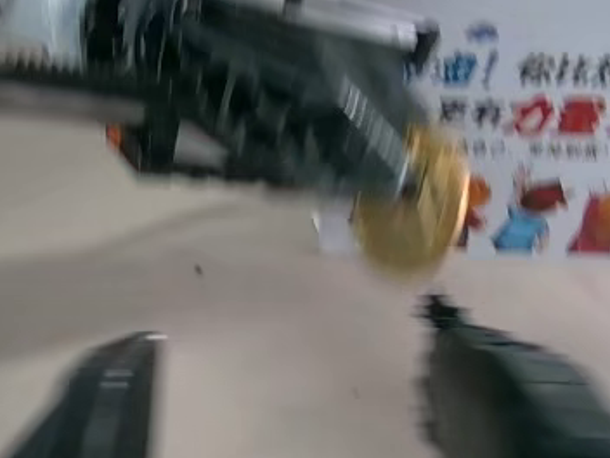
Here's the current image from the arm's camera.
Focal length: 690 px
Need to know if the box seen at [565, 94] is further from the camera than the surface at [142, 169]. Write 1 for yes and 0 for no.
1
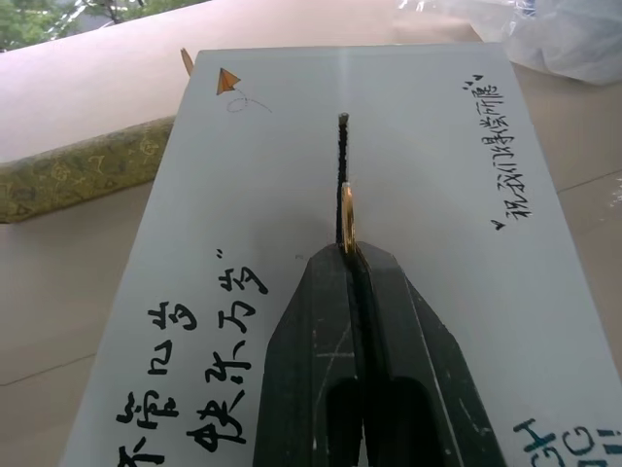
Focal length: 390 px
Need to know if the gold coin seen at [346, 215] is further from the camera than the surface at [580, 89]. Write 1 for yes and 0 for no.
0
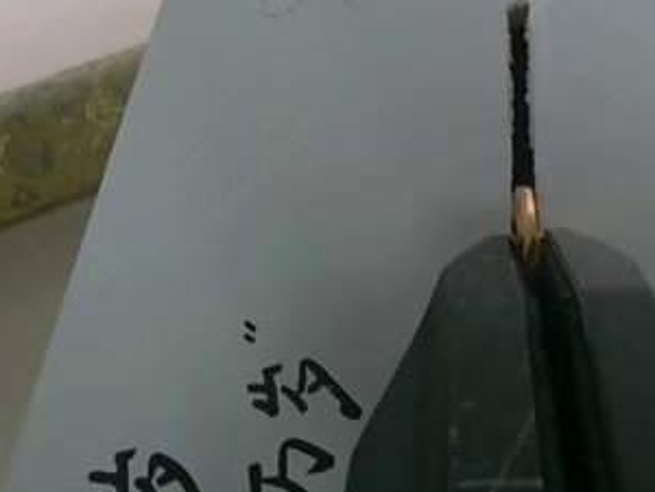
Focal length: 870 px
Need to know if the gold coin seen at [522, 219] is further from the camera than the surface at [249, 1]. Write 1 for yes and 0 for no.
0
